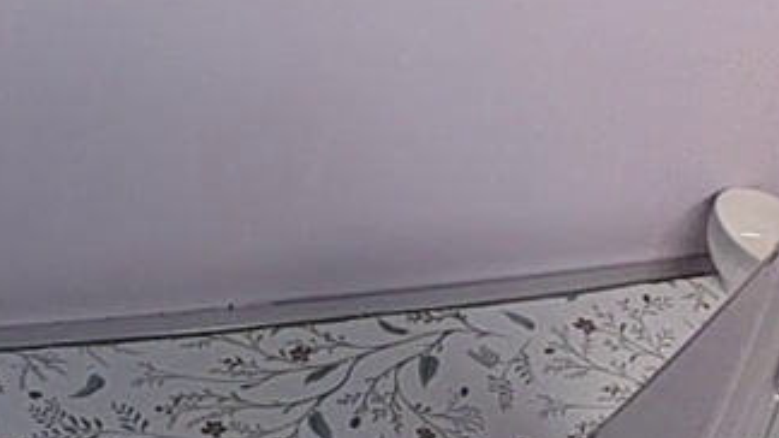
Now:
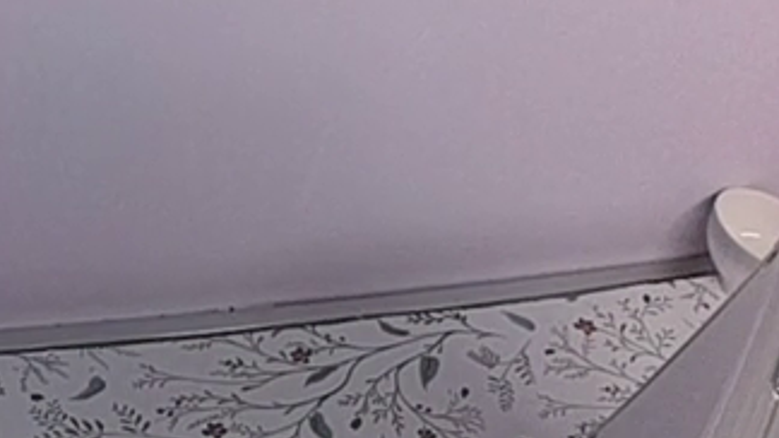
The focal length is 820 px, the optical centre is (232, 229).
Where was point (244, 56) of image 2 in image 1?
[244, 54]
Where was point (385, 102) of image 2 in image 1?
[386, 100]
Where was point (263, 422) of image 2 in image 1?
[262, 420]
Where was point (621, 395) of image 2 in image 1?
[621, 395]
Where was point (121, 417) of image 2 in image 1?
[119, 415]
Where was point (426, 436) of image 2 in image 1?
[425, 435]
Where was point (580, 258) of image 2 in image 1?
[580, 258]
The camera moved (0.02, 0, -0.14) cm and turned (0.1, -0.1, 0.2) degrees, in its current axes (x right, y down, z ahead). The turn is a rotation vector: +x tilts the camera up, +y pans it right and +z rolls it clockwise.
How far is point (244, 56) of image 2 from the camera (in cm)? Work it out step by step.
Same point in image 1: (244, 54)
Lens distortion: small
With the camera's turn undone = (244, 54) rotated by (-0.1, 0.1, -0.2) degrees = (245, 55)
Disparity in x = 245 − 244 = 1 px, too small to triangulate
Depth ≈ 50.7 cm
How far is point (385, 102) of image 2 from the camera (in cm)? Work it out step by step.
Same point in image 1: (386, 100)
Lens distortion: small
With the camera's turn undone = (386, 100) rotated by (-0.1, 0.1, -0.2) degrees = (387, 101)
Disparity in x = 387 − 385 = 2 px, too small to triangulate
Depth ≈ 54.7 cm
